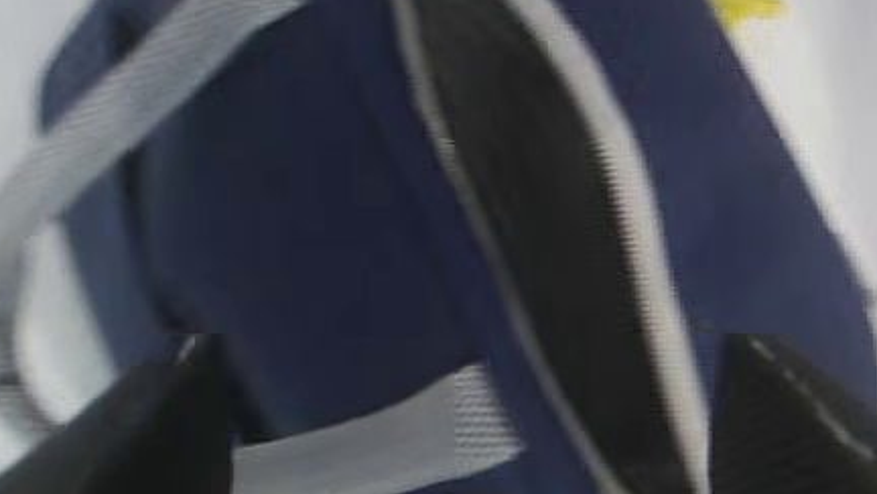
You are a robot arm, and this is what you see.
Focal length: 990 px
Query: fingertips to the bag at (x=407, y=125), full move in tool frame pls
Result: 0.5 inches left / 0.2 inches up / 3.5 inches forward
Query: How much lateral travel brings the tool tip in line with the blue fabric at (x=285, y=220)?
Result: 1.6 inches left
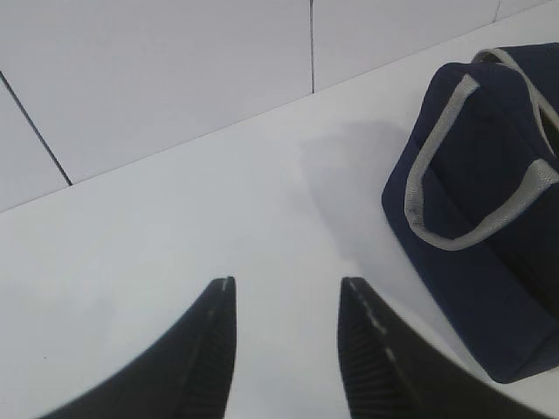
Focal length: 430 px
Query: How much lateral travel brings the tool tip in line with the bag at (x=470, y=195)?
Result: 6.1 inches right
